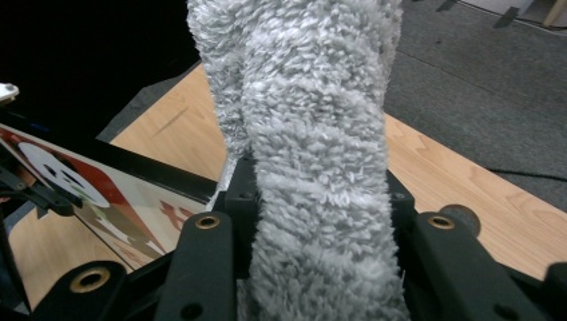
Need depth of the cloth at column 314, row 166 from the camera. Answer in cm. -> roughly 7.0 cm
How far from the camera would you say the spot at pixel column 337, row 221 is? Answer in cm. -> roughly 6.7 cm
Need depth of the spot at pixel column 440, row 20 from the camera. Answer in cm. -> roughly 136.5 cm
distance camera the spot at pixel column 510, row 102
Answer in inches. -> roughly 43.3 in
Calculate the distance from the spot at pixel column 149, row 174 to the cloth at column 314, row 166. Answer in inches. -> roughly 4.4 in
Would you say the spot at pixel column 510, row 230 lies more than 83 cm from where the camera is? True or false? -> false
